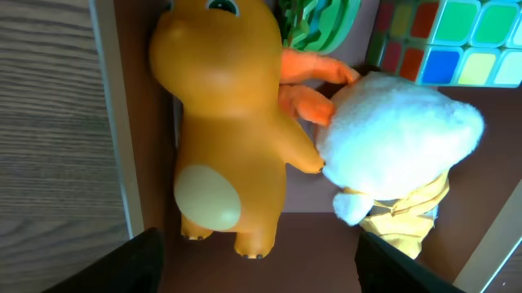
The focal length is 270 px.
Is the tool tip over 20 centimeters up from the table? no
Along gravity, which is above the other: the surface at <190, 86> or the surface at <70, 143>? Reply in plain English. Of the surface at <190, 86> and the surface at <70, 143>, the surface at <190, 86> is higher.
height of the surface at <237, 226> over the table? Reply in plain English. The surface at <237, 226> is 7.3 centimeters above the table.
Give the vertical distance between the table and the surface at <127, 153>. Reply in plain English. The surface at <127, 153> is 8.5 centimeters above the table.
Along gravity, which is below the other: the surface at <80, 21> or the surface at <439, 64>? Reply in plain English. Of the surface at <80, 21> and the surface at <439, 64>, the surface at <80, 21> is lower.
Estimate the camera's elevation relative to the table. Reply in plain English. The lens's height over the table is 18.0 centimeters.
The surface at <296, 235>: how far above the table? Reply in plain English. Measured up from the table, the surface at <296, 235> is at 2.5 centimeters.
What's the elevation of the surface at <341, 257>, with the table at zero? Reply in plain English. The surface at <341, 257> is 4.6 centimeters above the table.
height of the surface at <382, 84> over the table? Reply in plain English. Relative to the table, the height of the surface at <382, 84> is 4.9 centimeters.
